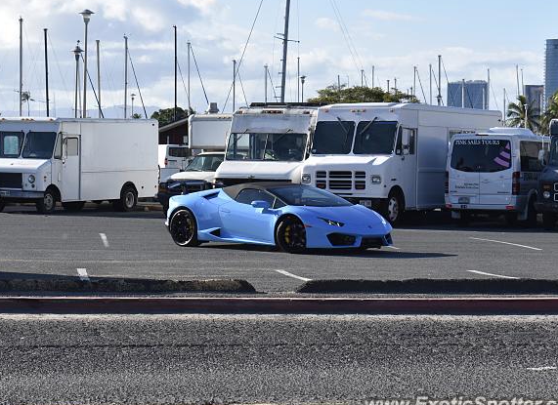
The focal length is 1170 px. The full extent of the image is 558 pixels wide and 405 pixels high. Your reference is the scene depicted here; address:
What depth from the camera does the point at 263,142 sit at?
29443 millimetres

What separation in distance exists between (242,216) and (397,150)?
367 inches

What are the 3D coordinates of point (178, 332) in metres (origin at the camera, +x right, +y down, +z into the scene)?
(-0.90, 1.16, 10.43)

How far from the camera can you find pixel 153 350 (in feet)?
31.3

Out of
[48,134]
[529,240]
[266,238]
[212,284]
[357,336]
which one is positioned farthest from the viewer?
[48,134]

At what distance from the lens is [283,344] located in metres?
9.87

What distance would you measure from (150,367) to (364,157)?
65.7ft

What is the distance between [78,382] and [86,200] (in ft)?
84.8

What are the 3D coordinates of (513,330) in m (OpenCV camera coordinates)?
(2.15, 1.18, 10.76)

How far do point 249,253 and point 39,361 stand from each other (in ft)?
33.8

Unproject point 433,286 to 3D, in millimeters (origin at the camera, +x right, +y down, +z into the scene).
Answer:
(1788, 973, 13566)

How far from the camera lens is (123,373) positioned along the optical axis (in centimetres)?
866

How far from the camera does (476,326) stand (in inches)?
431

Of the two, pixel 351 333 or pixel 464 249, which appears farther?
pixel 464 249

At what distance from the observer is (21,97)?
67.5 meters

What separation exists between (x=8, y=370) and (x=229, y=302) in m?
3.51

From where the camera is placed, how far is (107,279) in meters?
13.6

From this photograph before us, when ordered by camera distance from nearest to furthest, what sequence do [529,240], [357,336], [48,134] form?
[357,336], [529,240], [48,134]

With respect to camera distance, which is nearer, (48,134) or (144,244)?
(144,244)

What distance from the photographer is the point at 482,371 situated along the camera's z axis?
8.88 metres

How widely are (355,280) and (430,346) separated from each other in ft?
12.0

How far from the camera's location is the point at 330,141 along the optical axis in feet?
95.3
